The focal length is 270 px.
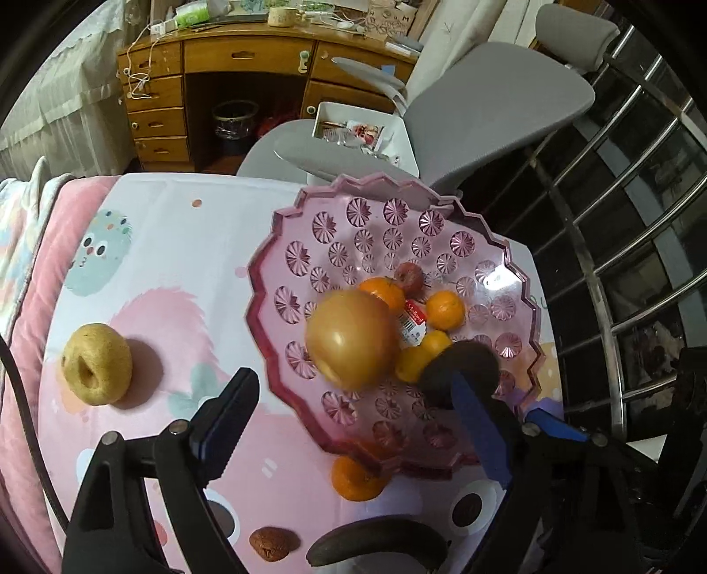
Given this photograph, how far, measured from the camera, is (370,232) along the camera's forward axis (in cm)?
26.9

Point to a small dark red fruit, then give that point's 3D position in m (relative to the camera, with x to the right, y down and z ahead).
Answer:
(409, 277), at (0.056, -0.021, 0.261)

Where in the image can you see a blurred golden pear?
[351,339]

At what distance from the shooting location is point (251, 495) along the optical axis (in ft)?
0.549

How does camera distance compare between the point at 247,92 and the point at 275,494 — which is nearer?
the point at 275,494

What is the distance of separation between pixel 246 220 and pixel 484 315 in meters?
0.276

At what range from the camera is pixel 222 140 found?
1.060 metres

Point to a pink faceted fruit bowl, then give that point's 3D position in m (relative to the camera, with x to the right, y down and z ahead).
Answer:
[301, 230], at (-0.042, -0.057, 0.216)

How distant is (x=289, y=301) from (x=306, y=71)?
90.4cm

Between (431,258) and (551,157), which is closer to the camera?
(431,258)

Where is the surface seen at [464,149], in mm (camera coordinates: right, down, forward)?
(196, -262, 395)

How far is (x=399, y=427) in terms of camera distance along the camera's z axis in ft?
0.614

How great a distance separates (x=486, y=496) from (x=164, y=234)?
17.62 inches

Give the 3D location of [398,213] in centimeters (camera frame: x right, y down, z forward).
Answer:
(4.9, -8.9, 27.2)

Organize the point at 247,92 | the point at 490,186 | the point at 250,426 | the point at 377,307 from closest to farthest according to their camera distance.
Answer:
the point at 377,307 < the point at 250,426 < the point at 490,186 < the point at 247,92

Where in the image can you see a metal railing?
(625, 251)

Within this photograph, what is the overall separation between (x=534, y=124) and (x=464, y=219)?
0.723 ft

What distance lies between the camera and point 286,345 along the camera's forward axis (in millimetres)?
176

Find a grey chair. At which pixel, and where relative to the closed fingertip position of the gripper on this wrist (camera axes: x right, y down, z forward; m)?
(486,102), offset (0.258, -0.413, 0.241)

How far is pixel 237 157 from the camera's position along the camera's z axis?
3.801 feet

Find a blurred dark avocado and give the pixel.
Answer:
(460, 367)

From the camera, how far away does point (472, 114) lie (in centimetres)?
39.9

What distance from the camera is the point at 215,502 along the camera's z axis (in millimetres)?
155
